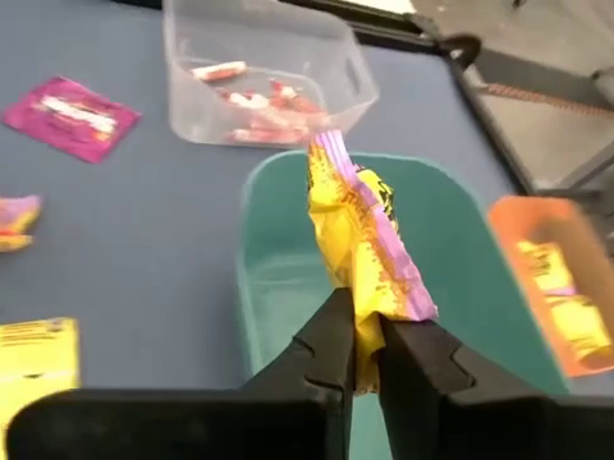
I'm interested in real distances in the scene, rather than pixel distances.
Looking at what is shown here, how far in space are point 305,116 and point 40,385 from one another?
0.311 metres

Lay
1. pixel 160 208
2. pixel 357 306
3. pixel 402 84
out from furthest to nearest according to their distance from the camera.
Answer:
pixel 402 84
pixel 160 208
pixel 357 306

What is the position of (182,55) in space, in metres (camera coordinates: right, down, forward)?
(-0.134, -0.189, 0.455)

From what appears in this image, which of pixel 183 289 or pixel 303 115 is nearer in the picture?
pixel 183 289

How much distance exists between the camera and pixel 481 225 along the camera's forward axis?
30.7 cm

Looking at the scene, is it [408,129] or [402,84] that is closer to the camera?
[408,129]

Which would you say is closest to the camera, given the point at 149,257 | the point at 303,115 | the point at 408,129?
the point at 149,257

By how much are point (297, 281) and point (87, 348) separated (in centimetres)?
16.1

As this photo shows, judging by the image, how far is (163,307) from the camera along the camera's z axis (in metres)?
0.311

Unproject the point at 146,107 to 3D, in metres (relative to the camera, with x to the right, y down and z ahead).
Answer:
(-0.153, -0.117, 0.403)

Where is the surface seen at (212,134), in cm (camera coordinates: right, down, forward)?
(-9.0, -9.2, 40.4)

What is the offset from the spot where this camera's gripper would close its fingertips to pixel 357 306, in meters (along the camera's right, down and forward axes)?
(-0.005, -0.002, -0.017)

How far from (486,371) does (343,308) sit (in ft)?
0.112

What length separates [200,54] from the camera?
46.6 centimetres

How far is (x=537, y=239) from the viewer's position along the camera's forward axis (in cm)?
48.6

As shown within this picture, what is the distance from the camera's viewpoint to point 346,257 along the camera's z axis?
10.2 centimetres

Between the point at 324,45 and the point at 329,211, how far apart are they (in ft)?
1.498

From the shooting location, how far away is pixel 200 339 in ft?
1.012

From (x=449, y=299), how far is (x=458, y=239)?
0.051m

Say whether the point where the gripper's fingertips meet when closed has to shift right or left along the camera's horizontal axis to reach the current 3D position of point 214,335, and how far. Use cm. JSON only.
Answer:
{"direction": "left", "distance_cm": 8.5}

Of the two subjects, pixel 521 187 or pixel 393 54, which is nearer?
pixel 521 187

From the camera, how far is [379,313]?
0.091 metres

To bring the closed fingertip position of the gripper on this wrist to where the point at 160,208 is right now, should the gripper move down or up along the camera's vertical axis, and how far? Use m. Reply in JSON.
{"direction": "up", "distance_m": 0.037}

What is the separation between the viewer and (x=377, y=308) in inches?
3.49

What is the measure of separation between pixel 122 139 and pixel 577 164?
266.7 centimetres

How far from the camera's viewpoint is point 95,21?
1.439ft

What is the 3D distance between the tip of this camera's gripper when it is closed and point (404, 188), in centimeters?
23.3
